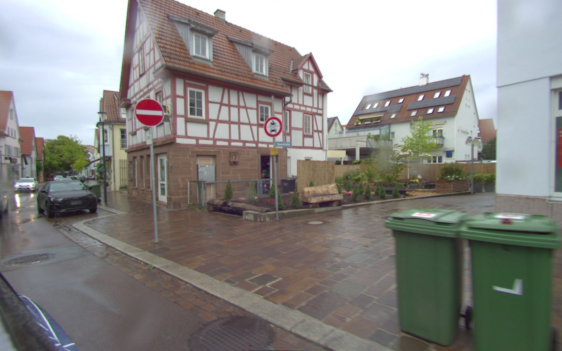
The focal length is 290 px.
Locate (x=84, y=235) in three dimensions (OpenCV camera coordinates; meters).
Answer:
(-5.37, 1.66, 8.15)

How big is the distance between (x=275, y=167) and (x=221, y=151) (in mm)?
3451

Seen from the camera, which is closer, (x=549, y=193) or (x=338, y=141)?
(x=549, y=193)

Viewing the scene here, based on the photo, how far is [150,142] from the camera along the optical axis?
14503mm

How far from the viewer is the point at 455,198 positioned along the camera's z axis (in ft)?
45.5

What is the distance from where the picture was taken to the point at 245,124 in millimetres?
14344

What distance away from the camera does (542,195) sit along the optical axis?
6.57 metres

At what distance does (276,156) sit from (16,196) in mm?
32940

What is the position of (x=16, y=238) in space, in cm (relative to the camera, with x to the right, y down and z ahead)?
(-704, 168, 791)

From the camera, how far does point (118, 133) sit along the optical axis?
89.9 ft

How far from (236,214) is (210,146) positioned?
4.07 metres

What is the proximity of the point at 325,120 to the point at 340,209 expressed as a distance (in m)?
11.5

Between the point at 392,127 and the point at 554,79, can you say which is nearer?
the point at 554,79

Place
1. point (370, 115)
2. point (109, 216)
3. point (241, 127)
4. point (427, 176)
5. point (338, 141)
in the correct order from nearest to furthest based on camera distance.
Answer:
1. point (109, 216)
2. point (241, 127)
3. point (427, 176)
4. point (338, 141)
5. point (370, 115)

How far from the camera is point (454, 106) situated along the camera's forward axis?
38.4 metres

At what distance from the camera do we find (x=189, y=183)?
12307 mm

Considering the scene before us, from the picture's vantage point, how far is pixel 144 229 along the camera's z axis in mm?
16036

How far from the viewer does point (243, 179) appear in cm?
1423

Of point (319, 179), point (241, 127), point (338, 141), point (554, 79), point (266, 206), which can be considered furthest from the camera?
point (338, 141)

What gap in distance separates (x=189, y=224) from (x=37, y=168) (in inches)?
2806

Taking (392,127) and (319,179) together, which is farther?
(392,127)

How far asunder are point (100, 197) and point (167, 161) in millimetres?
7960

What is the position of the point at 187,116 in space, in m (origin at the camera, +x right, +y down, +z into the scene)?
(-3.76, -2.36, 12.29)
